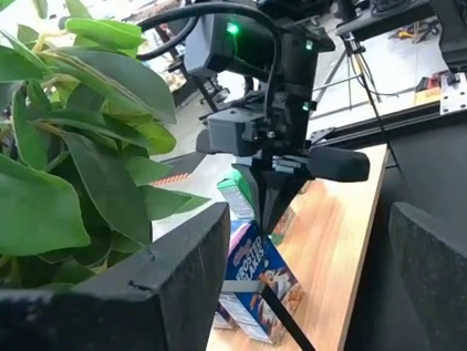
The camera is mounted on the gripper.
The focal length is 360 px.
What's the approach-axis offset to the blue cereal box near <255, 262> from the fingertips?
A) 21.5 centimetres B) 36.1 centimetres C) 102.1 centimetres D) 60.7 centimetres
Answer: A
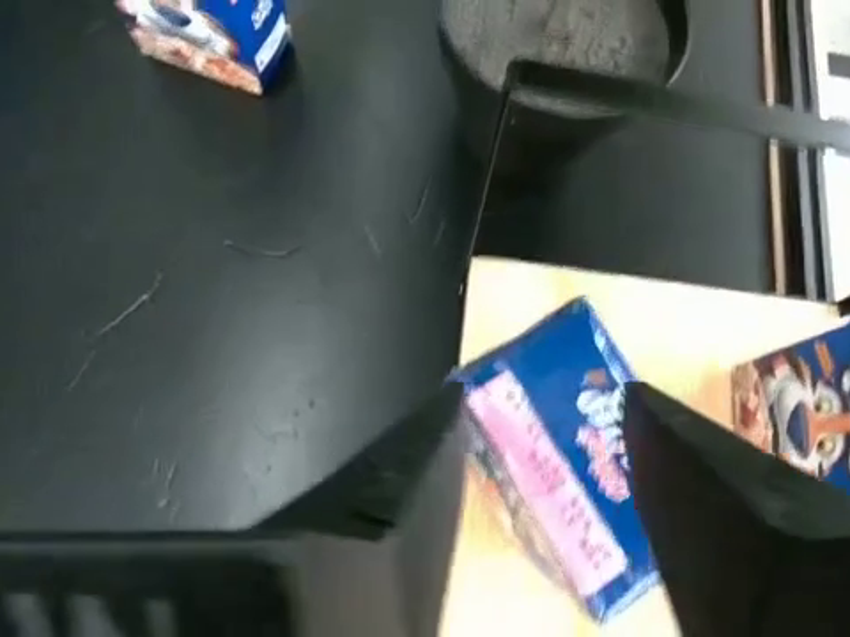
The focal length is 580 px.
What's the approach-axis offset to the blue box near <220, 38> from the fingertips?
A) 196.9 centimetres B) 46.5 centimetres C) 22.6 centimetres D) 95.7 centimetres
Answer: C
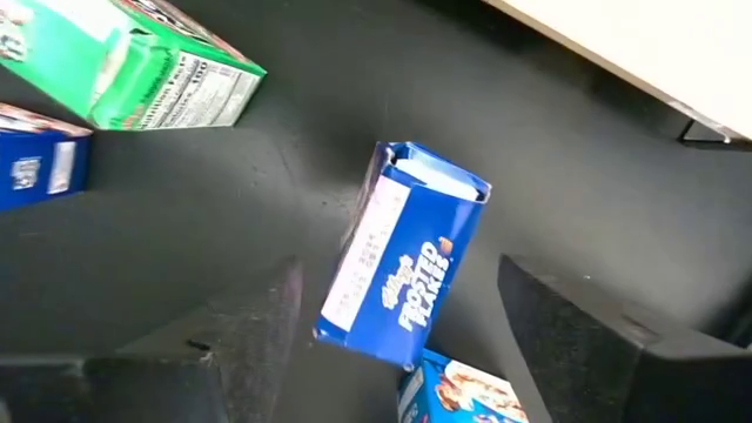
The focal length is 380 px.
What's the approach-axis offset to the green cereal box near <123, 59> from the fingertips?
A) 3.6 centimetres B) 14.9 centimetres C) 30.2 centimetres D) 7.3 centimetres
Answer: A
